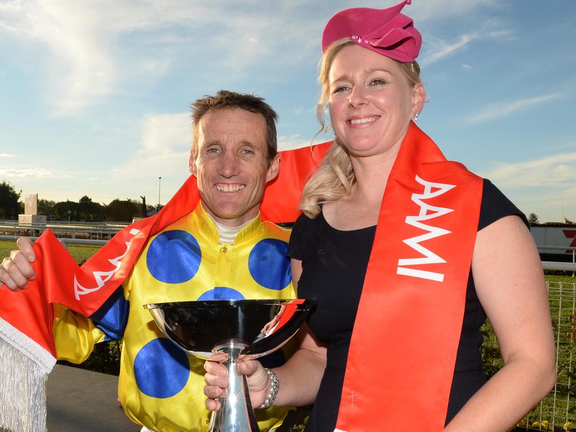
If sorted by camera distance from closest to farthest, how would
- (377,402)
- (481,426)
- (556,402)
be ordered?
(481,426) < (377,402) < (556,402)

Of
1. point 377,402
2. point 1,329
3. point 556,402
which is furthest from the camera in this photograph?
point 556,402

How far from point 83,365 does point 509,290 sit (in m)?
5.46

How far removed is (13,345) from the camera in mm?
1859

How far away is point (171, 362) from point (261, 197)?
0.70 m

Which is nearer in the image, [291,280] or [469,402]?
[469,402]

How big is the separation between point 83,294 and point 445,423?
4.19 feet

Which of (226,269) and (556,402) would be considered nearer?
(226,269)

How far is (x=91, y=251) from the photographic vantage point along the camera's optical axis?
7.05m

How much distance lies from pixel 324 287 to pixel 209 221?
0.62 m

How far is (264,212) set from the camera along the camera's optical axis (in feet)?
7.45

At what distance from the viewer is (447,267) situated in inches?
59.2

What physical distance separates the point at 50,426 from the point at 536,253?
4051mm

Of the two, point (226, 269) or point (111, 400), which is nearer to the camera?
point (226, 269)

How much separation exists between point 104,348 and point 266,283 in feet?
14.4

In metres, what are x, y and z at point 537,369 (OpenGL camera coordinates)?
(0.60, -0.37, -1.31)

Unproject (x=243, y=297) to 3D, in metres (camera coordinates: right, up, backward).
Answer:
(-0.16, -0.29, -1.95)

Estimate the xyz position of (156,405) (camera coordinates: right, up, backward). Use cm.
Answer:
(-47, -67, -191)

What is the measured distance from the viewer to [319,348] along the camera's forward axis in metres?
1.97

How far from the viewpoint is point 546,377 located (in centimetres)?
133

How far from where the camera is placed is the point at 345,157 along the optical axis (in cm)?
207

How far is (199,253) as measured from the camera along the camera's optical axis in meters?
2.06

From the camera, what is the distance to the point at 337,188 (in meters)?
1.97
